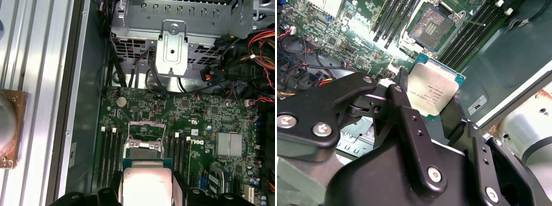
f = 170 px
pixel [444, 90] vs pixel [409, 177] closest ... pixel [409, 177]
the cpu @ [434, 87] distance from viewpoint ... 14.6 cm
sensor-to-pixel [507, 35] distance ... 25.5 cm
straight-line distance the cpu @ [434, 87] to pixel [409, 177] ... 9.3 cm
